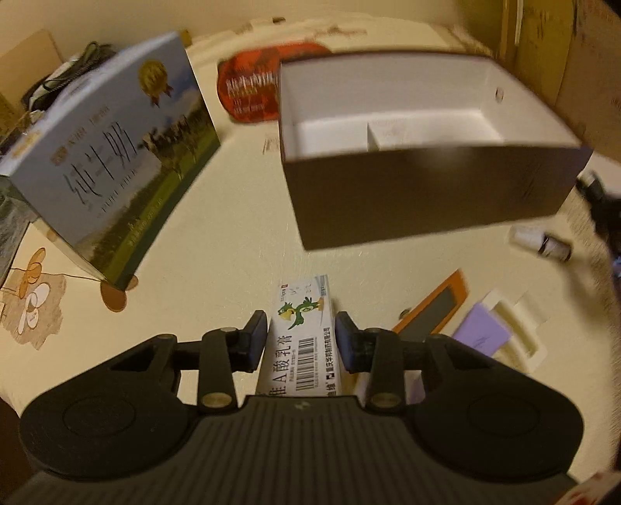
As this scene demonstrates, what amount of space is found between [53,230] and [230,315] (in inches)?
7.76

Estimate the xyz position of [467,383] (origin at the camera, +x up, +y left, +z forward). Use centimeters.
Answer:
(-3.5, -4.3, 6.0)

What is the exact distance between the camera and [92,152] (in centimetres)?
22.3

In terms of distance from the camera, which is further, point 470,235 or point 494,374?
point 470,235

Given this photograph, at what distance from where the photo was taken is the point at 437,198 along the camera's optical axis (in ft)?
0.782

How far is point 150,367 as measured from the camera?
7.2 cm

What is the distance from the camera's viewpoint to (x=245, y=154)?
1.331ft

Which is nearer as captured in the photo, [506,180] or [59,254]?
[506,180]

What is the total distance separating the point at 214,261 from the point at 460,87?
449mm

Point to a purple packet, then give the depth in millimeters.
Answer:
[483, 334], 194 millimeters

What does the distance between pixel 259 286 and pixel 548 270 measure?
32.2cm

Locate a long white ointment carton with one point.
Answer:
(305, 342)

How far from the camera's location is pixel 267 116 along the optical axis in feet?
1.460

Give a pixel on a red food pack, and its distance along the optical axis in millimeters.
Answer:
(248, 89), 416 millimeters

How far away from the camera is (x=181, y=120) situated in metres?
0.333

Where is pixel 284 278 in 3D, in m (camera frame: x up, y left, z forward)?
(-0.031, 0.017, 0.283)

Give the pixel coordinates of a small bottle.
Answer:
[543,241]

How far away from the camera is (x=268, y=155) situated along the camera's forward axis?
396 millimetres

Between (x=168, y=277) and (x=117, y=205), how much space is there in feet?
0.331

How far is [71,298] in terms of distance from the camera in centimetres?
30.6

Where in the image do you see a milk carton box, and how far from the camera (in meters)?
(113, 171), 0.254 meters

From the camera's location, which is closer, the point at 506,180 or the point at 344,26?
the point at 506,180
